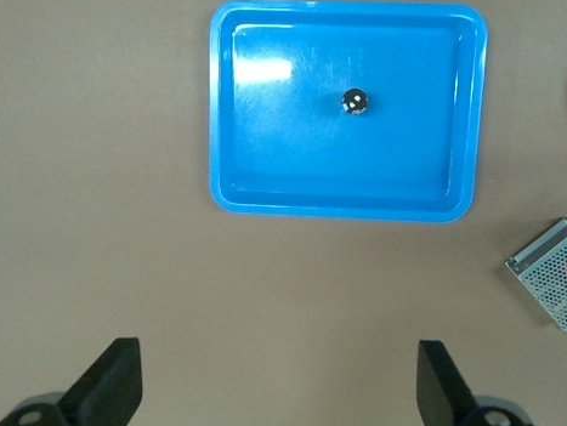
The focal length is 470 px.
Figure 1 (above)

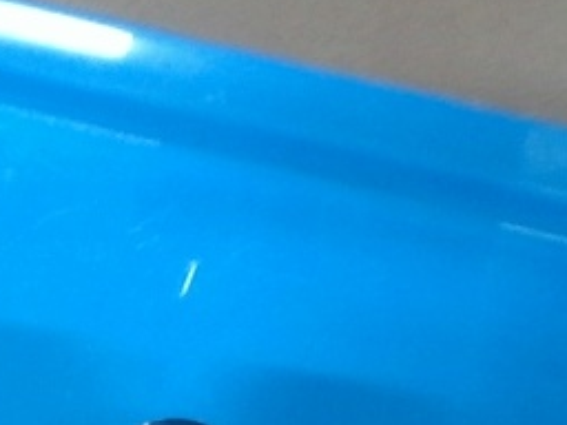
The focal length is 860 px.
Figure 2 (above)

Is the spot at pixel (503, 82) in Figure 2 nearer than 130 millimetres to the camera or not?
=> No
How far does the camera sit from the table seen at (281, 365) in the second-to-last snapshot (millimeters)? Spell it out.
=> Six hundred ninety-one millimetres
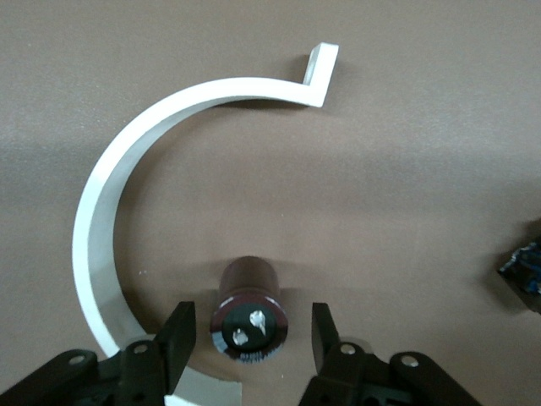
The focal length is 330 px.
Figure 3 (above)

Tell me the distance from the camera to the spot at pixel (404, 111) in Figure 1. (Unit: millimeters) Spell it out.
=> Five hundred ninety-two millimetres
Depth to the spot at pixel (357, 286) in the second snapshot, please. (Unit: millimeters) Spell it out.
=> Two hundred sixteen millimetres
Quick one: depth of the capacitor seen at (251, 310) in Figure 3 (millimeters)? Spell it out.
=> One hundred twenty-five millimetres
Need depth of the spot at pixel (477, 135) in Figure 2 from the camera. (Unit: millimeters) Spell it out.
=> One hundred eighty-four millimetres
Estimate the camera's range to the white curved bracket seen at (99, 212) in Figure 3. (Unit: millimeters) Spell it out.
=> One hundred thirty-nine millimetres
